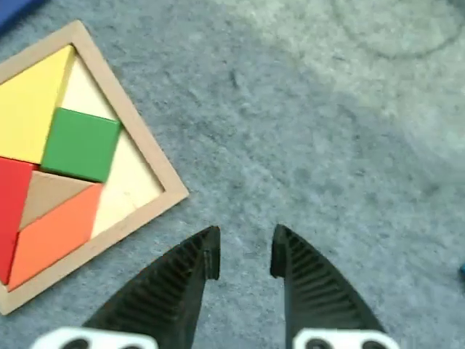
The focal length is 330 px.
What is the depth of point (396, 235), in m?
0.210
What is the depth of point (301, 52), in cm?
20.8
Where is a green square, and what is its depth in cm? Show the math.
Location: (81, 144)
Opposite edges: (47, 138), (113, 153)
Apparent size = √((113 − 47)² + (153 − 138)²) = 68 px
Physical size ≈ 3.7 cm
Distance from the camera = focal length × physical size ÷ apparent size = 330 × 3.7 ÷ 68 = 18.0 cm
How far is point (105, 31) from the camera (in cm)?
19.8
